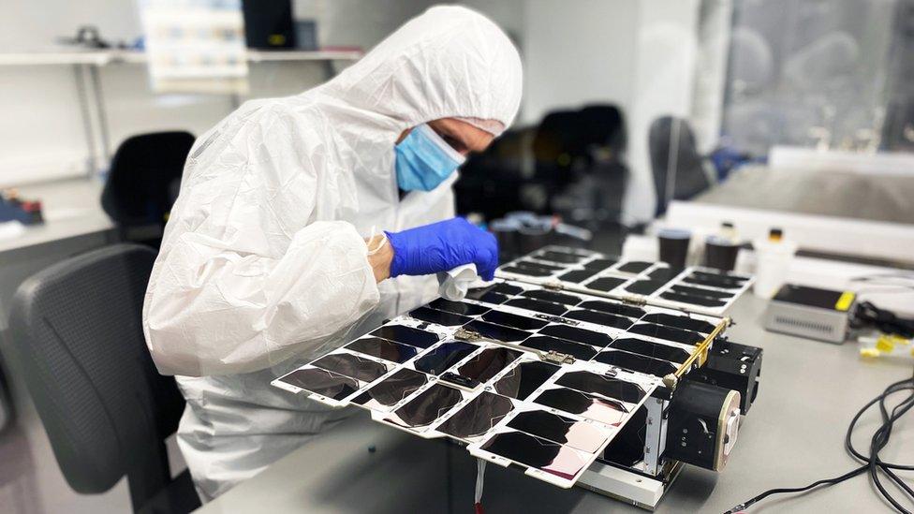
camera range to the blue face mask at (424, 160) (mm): 1270
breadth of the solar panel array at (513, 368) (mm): 264
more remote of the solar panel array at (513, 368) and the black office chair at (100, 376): black office chair
